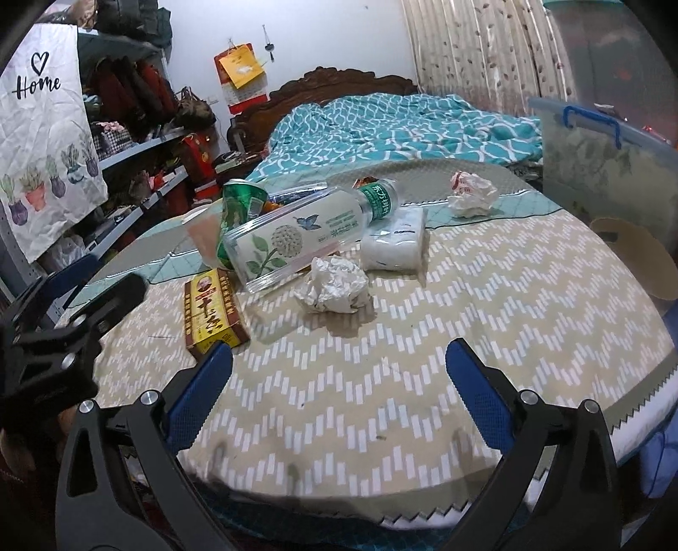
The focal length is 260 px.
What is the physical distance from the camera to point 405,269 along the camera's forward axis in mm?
264

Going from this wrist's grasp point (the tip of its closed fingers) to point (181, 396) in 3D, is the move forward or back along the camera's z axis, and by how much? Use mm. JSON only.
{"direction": "back", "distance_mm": 63}

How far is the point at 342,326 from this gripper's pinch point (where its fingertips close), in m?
0.10

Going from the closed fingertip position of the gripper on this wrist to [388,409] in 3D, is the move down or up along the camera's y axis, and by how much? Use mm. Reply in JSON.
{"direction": "down", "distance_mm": 54}

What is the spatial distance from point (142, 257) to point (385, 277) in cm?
57.4

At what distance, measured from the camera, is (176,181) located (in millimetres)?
1680

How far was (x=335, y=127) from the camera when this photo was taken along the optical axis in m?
1.68

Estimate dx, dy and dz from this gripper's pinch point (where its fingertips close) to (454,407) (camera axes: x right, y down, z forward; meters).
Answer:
(0.074, 0.052, 0.014)

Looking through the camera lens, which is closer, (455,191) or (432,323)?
(432,323)

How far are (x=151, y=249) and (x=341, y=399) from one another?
1.983 feet

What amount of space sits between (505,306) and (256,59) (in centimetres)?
266.3

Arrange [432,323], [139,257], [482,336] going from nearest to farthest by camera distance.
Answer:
[482,336] < [432,323] < [139,257]

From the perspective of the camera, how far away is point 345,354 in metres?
0.20

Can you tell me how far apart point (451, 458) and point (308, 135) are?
1971mm

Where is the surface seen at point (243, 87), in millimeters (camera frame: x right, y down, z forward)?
(-896, -1723, 1869)

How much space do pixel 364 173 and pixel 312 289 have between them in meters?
0.43

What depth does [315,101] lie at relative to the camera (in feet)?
6.54

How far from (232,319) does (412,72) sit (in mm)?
2764

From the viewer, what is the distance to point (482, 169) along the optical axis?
1.607 feet

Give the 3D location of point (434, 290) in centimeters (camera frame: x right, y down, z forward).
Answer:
(8.9, 1.7, 23.4)

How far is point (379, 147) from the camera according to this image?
2.467 feet

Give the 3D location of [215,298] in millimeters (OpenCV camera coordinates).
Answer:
(-128, 26, 249)

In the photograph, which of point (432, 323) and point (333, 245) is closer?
point (432, 323)

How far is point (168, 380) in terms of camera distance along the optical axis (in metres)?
0.20

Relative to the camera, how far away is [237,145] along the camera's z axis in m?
2.11

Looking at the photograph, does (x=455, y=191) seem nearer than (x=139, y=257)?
Yes

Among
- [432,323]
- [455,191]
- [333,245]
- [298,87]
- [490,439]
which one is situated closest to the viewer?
[490,439]
